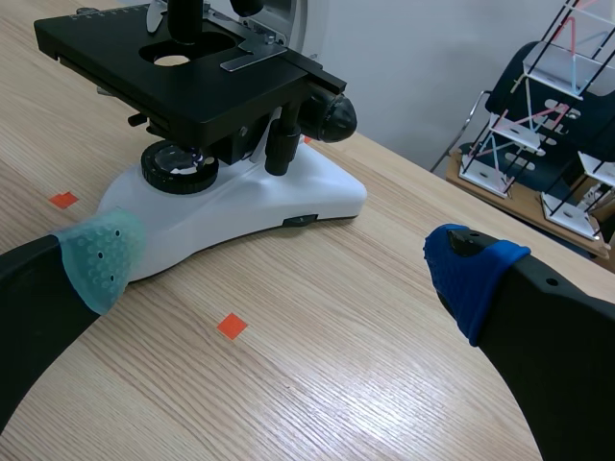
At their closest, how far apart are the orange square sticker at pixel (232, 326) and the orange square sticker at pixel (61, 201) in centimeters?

19.5

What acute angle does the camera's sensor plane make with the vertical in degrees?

45

